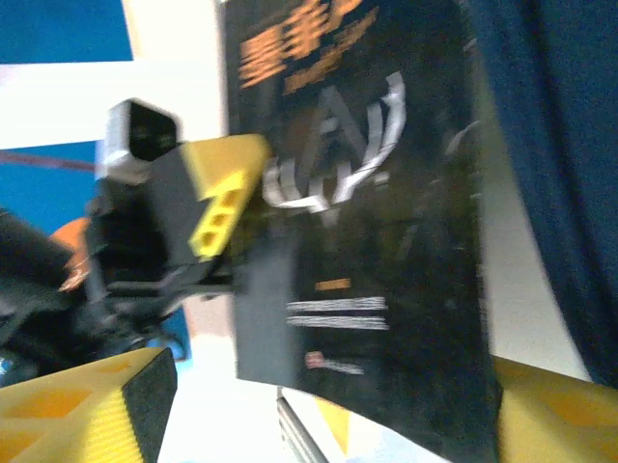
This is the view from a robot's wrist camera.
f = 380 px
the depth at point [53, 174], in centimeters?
52.2

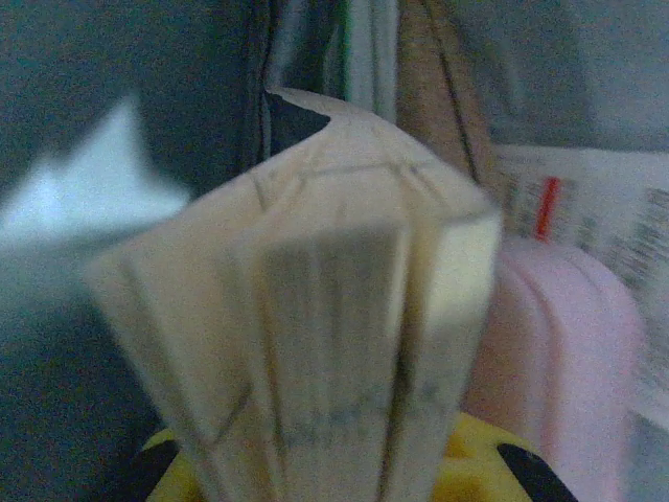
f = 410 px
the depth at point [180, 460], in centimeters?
5.9

